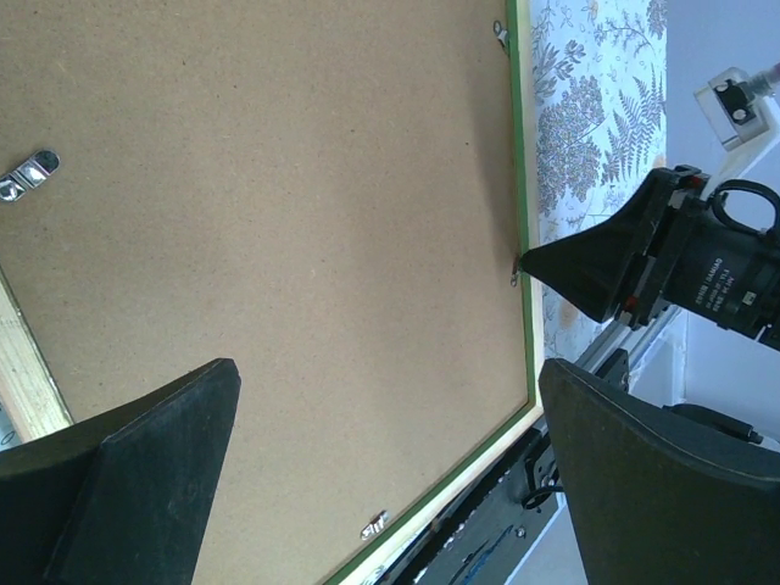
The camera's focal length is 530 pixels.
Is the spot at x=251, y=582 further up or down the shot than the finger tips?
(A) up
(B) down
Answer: B
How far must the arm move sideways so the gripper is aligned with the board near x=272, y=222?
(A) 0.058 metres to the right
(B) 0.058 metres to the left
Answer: B
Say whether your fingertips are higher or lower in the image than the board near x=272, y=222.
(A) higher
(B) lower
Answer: B
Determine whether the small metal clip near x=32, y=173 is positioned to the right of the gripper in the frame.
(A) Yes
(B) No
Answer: B
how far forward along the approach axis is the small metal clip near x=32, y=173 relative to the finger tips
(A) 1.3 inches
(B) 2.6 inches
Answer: B
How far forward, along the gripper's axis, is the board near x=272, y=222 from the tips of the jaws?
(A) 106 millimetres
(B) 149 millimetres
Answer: A
